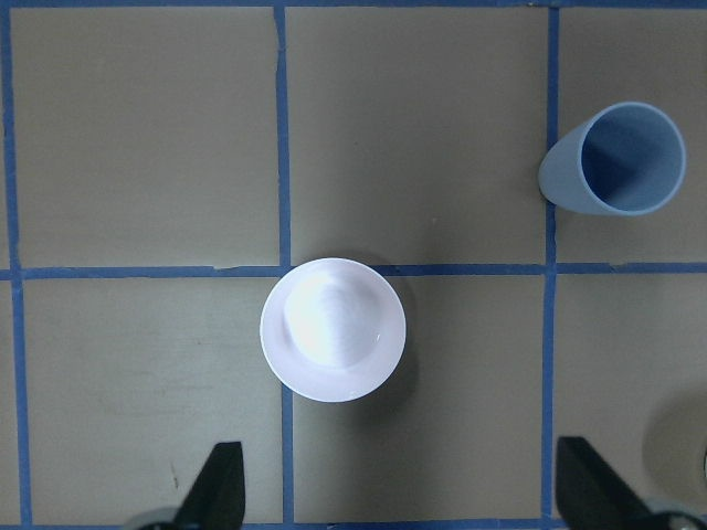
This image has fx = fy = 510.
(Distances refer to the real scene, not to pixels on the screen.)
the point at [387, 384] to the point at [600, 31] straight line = 0.372 meters
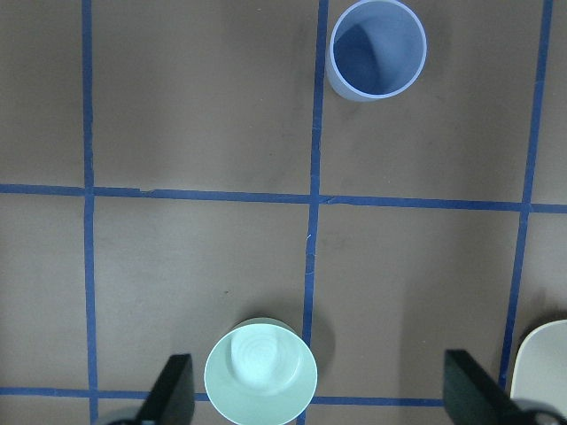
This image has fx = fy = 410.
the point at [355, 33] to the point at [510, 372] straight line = 0.425 meters
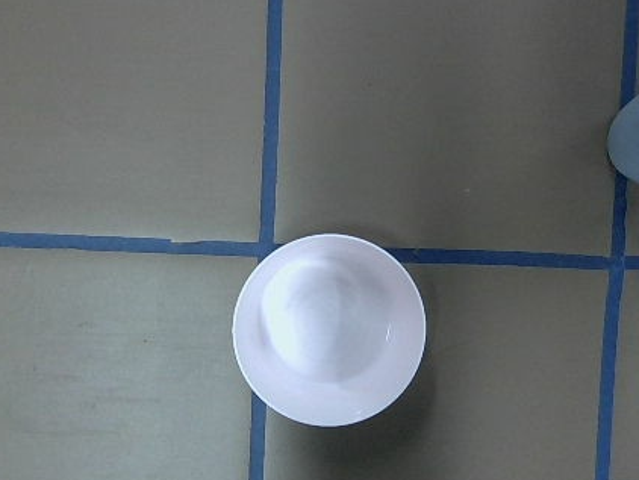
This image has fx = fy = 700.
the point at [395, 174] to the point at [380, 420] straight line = 0.168 meters
